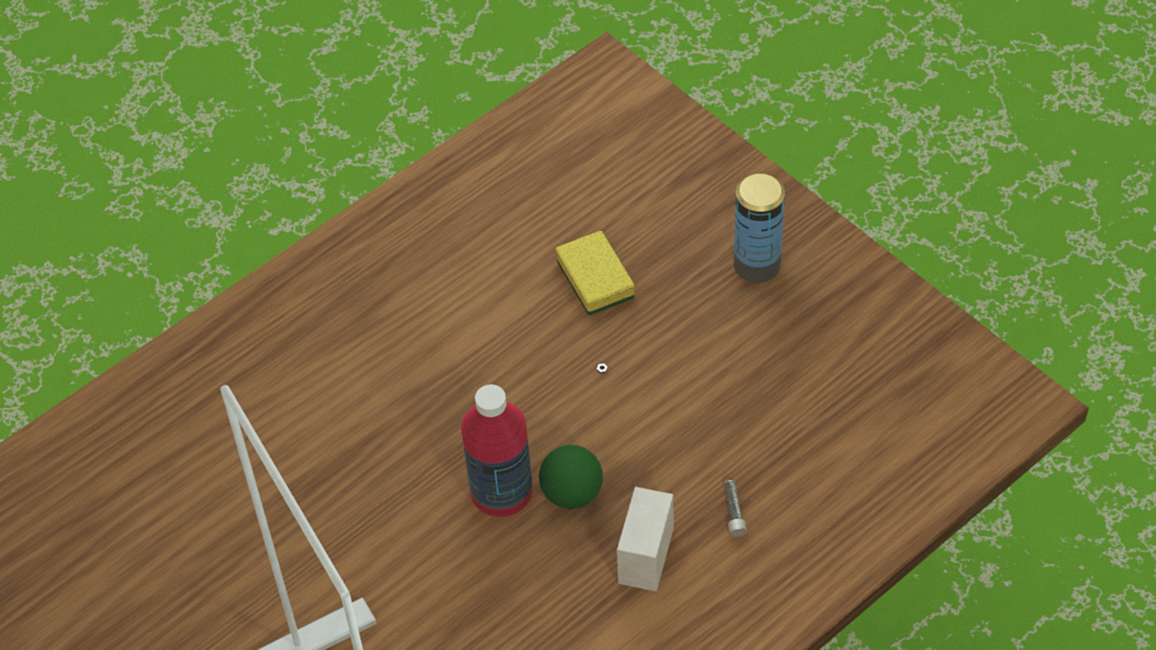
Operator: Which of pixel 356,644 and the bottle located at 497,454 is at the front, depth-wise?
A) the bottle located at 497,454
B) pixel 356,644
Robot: B
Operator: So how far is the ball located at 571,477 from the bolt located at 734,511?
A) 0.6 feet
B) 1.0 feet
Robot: A
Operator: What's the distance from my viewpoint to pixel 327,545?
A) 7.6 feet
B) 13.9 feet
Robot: A
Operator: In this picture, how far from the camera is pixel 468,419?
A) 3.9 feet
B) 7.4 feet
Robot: B
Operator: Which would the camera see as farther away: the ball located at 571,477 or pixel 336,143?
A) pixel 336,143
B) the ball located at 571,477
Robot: A
